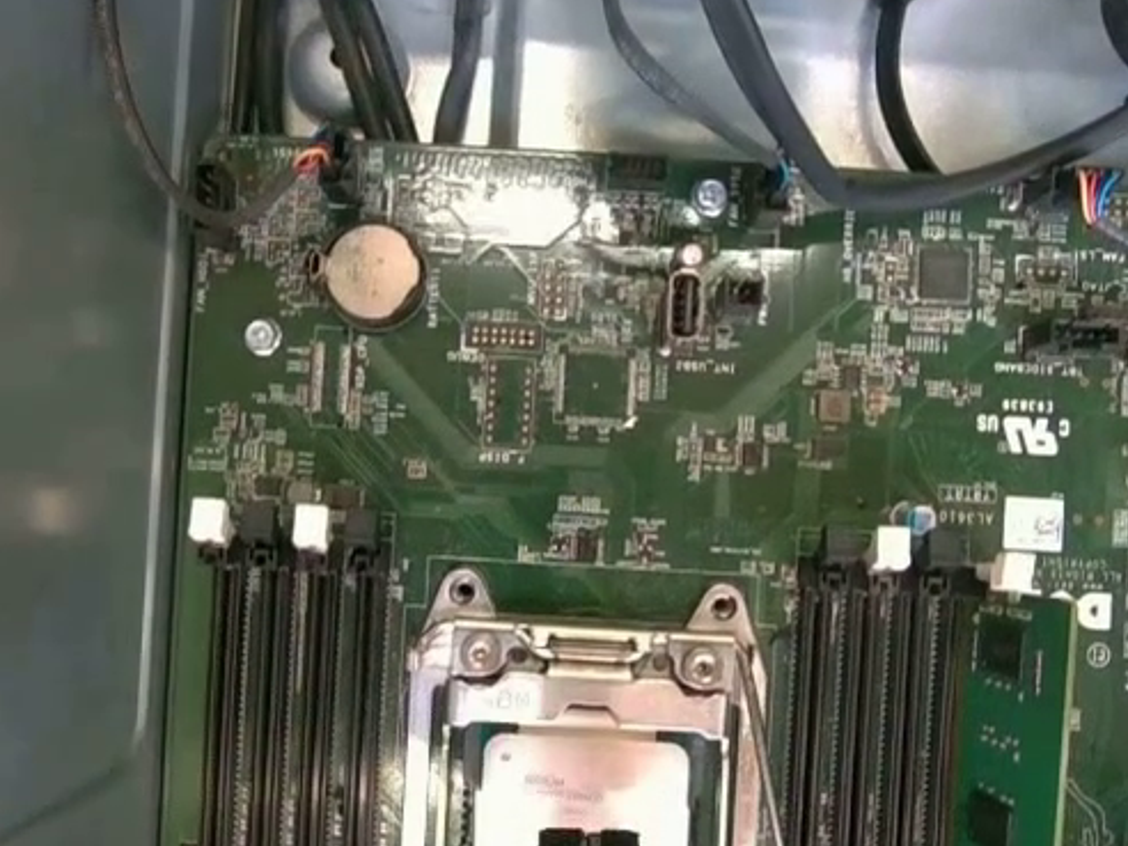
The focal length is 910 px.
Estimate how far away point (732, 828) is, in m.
0.19
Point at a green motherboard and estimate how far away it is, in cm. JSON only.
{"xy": [620, 386], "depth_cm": 19.6}
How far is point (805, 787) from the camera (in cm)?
19.3
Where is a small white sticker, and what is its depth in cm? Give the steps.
Position in the image: (1032, 519)
Edge pixels: (1005, 523), (1062, 523)
Size in the image = 1062 - 1005 = 57 px
True size: about 1.3 cm
Depth = focal length * true size / size in the image = 910 * 1.3 / 57 = 20.8 cm
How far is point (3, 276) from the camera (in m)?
0.13
